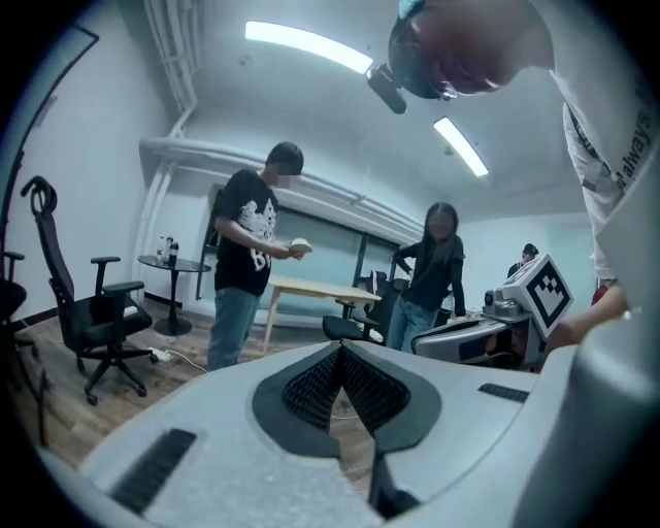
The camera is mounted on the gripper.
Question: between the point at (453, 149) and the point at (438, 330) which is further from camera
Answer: point at (453, 149)

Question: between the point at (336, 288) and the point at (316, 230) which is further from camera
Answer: point at (316, 230)

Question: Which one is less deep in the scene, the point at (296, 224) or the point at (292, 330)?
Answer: point at (292, 330)

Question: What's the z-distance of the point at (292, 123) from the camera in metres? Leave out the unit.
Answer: 1.88

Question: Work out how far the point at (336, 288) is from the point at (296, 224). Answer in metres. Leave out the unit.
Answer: 1.24

